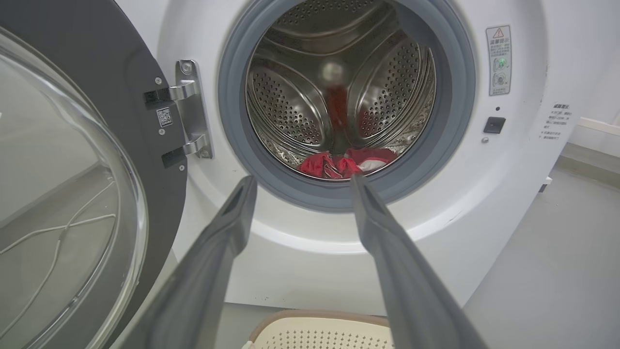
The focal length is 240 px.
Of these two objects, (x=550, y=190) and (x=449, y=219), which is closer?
(x=449, y=219)

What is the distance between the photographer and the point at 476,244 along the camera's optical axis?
1.297 ft

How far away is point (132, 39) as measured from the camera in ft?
0.736

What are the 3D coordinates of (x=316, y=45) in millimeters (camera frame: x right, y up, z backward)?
(20, 320, -614)

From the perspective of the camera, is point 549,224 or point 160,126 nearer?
point 160,126

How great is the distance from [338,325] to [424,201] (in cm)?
26.6

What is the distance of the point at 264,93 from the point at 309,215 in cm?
43.3

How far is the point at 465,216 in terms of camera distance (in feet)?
1.197

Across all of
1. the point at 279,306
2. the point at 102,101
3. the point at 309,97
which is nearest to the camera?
the point at 102,101

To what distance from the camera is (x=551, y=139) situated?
0.294 metres

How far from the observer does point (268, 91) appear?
69.3cm

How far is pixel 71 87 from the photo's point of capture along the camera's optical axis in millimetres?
187

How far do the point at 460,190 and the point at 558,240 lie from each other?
29.92 inches

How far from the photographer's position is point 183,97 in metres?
0.295

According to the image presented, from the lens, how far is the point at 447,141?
0.326 metres

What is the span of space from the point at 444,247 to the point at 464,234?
0.133 ft

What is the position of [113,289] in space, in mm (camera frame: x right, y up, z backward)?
(-184, -115, -217)

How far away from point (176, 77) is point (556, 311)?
962 mm

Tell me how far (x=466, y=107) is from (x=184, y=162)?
375 mm

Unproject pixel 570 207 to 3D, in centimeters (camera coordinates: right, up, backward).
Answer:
(107.0, -15.8, -91.4)

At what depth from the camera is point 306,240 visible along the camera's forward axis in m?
0.438

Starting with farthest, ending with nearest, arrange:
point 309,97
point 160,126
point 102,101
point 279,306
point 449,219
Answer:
point 309,97
point 279,306
point 449,219
point 160,126
point 102,101

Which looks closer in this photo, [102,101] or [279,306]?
[102,101]
